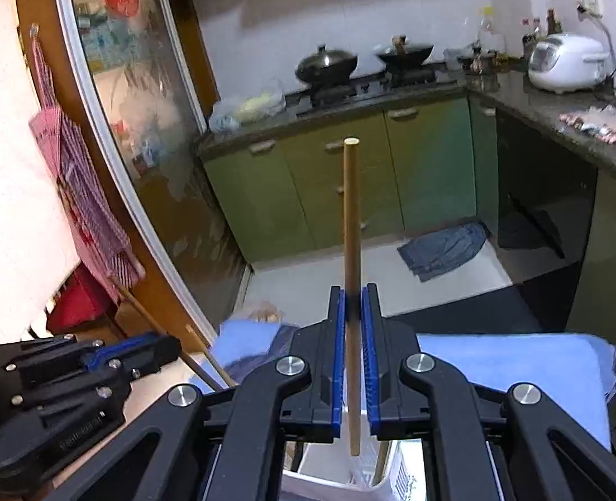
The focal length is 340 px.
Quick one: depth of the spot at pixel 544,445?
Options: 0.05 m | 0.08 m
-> 0.05 m
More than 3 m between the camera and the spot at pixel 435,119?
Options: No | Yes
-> No
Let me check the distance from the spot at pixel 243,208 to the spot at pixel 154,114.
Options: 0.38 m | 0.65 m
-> 0.65 m
